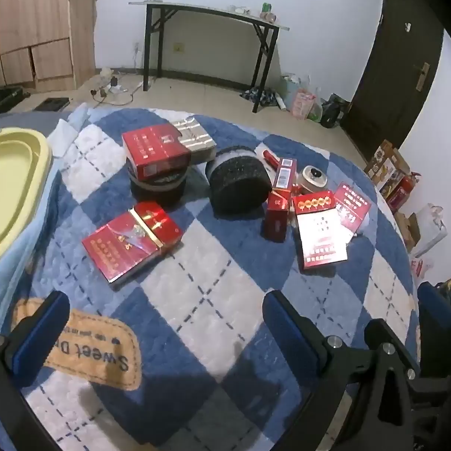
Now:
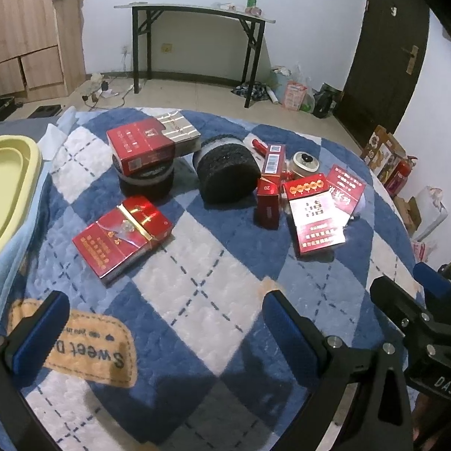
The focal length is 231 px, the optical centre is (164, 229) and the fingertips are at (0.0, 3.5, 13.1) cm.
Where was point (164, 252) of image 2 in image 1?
[172, 259]
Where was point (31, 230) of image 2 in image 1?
[39, 228]
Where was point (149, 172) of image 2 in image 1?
[163, 179]
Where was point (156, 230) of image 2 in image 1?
[167, 237]
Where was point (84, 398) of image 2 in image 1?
[87, 398]
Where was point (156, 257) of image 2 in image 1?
[164, 263]
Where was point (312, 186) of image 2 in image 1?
[320, 202]
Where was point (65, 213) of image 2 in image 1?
[73, 213]
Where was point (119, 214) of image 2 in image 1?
[130, 218]
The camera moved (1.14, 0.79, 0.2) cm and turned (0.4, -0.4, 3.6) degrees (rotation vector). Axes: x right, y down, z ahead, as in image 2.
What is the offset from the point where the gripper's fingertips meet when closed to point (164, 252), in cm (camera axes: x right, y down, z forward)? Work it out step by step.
In image 1: (172, 259)
Lens distortion: small
Corrected for the turn = (172, 259) rotated by (-0.4, 0.4, -3.6) degrees = (176, 260)
Parallax in x = 176 - 164 = 12 px
Pixels from centre = 176 - 164 = 12 px
Depth = (focal length × move right - pixels from centre × move ahead) / parallax = (231 × 1.14 - 12 × 0.2) / 12 = (263.34 - 2.4) / 12 = 260.94 / 12 = 21.7 cm
Right of the camera = (x - centre x) × depth / focal length = (164 - 164) × 21.7 / 231 = 0.0 cm
Down from the camera = (y - centre y) × depth / focal length = (252 - 229) × 21.7 / 231 = 2.2 cm
Offset = (right, down, depth) - fingertips = (0.0, 2.2, 21.7) - (0.0, 3.5, 13.1) = (0.0, -1.3, 8.6) cm
If I closed now, would that point be between the fingertips? no
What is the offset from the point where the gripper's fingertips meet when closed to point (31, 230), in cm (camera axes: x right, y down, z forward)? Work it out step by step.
In image 1: (39, 228)
Lens distortion: too large to triangulate
Depth by eye ≈ 20.7 cm
Right of the camera ≈ -13.5 cm
Down from the camera ≈ 0.1 cm
Offset = (right, down, depth) - fingertips = (-13.5, 0.1, 20.7) - (0.0, 3.5, 13.1) = (-13.5, -3.4, 7.6) cm
If I closed now, would that point be between the fingertips? no
